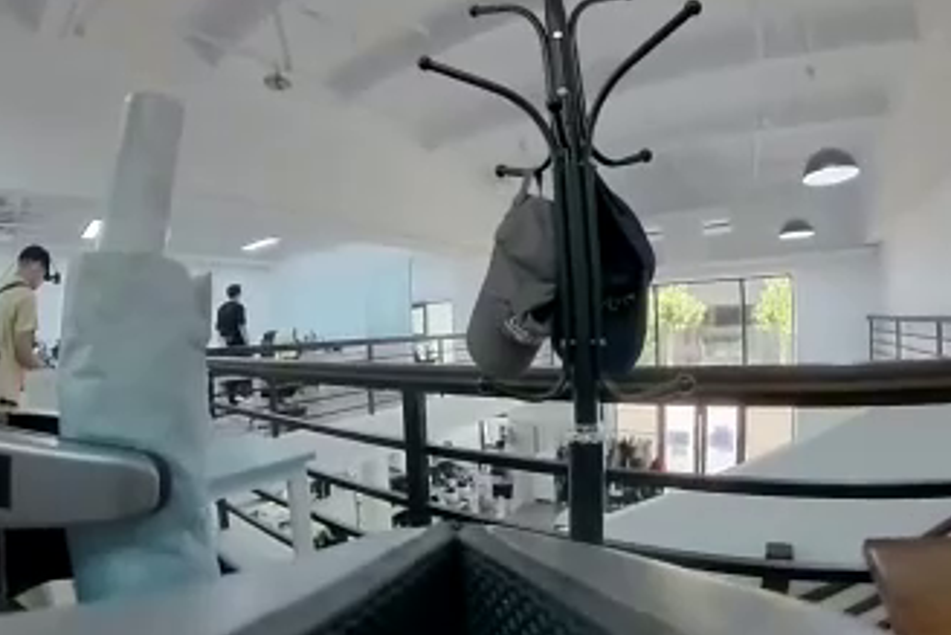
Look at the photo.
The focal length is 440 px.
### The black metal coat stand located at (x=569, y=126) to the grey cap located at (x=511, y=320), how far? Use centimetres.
28.2

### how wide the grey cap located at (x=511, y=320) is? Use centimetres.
10.2

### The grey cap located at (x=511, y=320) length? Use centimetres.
26.5

